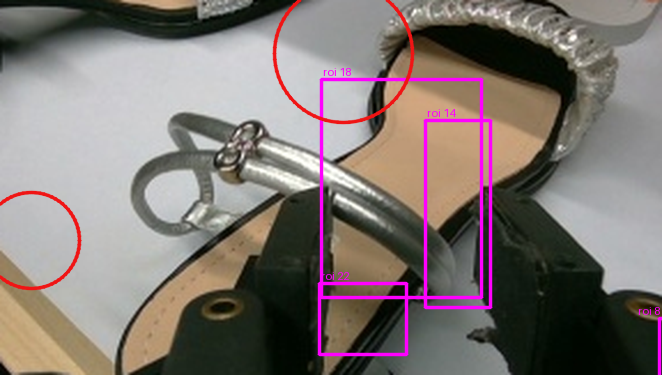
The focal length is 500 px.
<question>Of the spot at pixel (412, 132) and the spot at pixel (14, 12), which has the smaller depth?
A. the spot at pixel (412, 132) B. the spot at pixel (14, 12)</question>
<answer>A</answer>
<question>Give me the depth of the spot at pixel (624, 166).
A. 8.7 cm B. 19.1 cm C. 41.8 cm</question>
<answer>B</answer>
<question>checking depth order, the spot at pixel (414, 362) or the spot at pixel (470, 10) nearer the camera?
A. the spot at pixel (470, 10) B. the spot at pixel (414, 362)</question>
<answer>B</answer>
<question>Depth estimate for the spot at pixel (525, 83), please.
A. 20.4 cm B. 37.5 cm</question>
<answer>A</answer>
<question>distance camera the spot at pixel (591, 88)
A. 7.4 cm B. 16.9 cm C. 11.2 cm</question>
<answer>B</answer>
